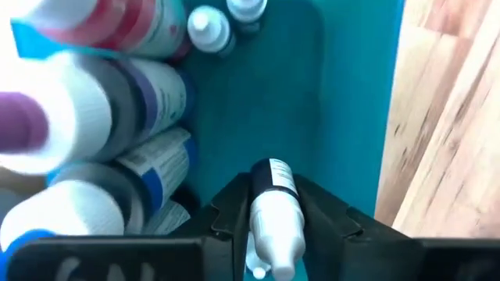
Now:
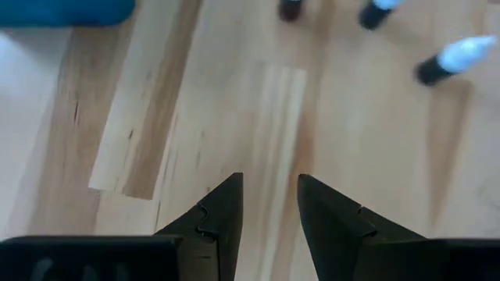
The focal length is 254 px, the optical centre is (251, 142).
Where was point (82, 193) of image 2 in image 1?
out of view
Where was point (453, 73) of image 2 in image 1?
out of view
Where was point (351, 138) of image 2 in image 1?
out of view
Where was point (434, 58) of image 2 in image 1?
out of view
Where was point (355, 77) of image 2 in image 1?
out of view
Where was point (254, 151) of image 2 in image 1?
out of view
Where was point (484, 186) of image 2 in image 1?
out of view
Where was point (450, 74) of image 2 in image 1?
out of view
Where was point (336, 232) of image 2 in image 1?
on the gripper
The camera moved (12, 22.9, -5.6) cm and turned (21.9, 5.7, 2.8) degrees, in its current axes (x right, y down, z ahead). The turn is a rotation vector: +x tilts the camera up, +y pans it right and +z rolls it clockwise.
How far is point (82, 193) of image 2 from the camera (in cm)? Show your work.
Same point in image 1: out of view, so can't triangulate
Depth ≈ 17.4 cm
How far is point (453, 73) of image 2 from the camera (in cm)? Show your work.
Same point in image 1: out of view, so can't triangulate
Depth ≈ 17.0 cm
